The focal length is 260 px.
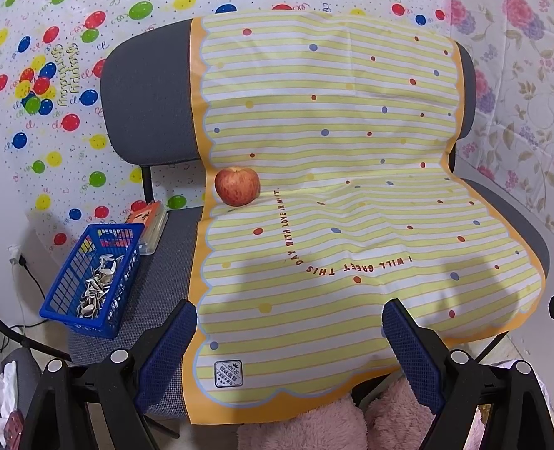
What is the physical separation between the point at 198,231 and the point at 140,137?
0.703 ft

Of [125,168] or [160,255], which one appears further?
[125,168]

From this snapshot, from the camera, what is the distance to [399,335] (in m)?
0.087

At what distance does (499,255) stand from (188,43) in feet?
2.131

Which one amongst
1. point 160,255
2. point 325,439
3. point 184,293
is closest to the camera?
point 325,439

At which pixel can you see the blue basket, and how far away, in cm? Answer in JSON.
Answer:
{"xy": [94, 275], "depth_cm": 30.9}

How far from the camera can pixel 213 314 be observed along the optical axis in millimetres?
282

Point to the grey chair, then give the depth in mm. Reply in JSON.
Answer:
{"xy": [148, 100], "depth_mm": 384}

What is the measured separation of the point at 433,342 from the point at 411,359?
0.034 feet

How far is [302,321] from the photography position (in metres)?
0.264

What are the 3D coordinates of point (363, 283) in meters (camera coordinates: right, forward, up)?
(0.101, 0.286, -0.069)

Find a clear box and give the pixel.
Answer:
(152, 225)

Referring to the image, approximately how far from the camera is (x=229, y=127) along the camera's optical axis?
0.427 meters

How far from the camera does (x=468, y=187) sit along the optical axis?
473 millimetres

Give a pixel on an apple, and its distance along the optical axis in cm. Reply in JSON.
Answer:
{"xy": [238, 186], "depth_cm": 43.0}

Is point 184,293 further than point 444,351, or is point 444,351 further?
point 184,293

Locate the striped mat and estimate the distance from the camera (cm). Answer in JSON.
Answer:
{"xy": [327, 200], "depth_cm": 46.5}

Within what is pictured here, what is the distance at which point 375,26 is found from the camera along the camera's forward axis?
37.6 centimetres

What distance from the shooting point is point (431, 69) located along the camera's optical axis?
41.2 centimetres

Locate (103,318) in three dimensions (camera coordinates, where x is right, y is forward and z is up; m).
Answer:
(-0.181, 0.209, -0.094)

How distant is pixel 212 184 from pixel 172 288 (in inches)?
9.61

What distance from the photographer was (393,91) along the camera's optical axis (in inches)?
16.82
